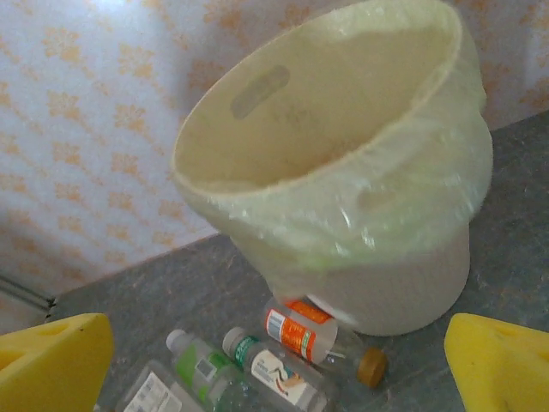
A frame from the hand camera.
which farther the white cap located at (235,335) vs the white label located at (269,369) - The white cap
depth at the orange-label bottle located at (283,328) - 41.9 centimetres
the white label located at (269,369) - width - 2.8 centimetres
